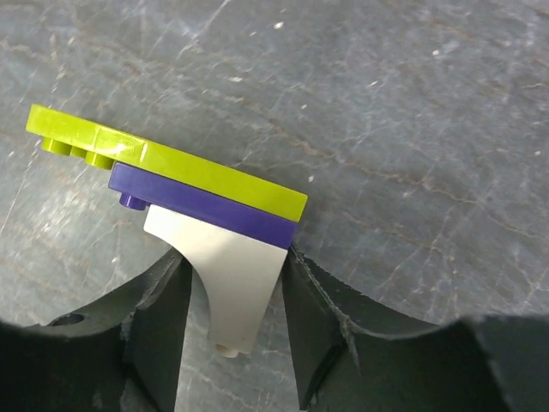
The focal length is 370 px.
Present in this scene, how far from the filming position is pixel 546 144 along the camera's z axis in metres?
0.159

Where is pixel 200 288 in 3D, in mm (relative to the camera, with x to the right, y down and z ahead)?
(-31, 35, 154)

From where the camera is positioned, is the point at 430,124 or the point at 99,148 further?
the point at 430,124

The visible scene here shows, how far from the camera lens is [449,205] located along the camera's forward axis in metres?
0.158

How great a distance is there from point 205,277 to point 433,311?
3.85 inches

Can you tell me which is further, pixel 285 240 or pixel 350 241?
pixel 350 241

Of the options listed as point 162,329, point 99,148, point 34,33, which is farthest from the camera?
point 34,33

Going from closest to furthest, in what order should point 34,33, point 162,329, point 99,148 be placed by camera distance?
1. point 162,329
2. point 99,148
3. point 34,33

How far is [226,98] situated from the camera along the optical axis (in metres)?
0.149

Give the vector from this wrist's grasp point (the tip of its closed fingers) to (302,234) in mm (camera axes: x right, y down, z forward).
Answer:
(27, -5, 6)

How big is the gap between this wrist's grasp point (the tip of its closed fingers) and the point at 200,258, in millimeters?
26

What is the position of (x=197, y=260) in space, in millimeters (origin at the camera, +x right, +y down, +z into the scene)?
(-26, 19, 125)

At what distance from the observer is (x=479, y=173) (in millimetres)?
158

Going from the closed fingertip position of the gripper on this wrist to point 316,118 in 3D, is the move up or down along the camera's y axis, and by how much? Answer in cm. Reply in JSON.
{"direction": "up", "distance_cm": 5.3}

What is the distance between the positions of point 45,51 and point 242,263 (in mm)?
118

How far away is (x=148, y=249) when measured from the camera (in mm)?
151

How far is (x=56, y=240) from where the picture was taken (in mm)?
148

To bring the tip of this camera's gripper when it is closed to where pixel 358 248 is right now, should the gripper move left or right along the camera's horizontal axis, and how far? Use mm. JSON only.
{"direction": "right", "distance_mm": 50}

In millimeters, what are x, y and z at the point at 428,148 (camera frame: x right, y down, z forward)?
(62, -23, 156)

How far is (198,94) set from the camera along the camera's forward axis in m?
0.148

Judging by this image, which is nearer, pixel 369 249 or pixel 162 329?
pixel 162 329

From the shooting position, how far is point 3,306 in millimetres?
148

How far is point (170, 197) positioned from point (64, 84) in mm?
75

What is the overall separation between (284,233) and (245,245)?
0.013m

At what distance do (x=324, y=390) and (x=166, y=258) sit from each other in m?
0.067

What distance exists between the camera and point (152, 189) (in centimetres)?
11.8

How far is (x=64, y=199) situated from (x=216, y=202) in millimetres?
74
